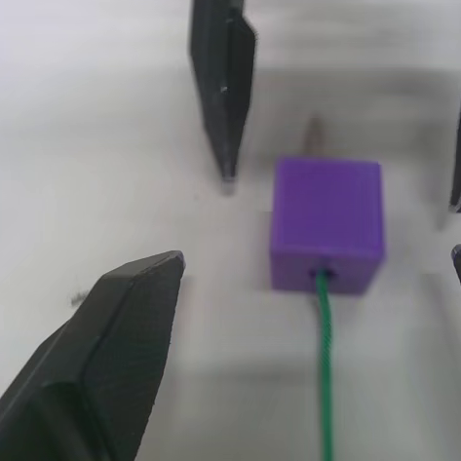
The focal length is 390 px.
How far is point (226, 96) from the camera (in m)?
0.110
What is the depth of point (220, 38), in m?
0.107
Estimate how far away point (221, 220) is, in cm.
12.6
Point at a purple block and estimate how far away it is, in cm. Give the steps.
Pixel: (326, 217)
Opposite edges: (272, 222), (383, 229)
Size in pixels = sqrt((383 - 272)^2 + (229 - 222)^2) = 111 px
Physical size ≈ 2.8 cm
Distance = focal length * physical size / size in pixels = 390 * 2.8 / 111 = 9.8 cm
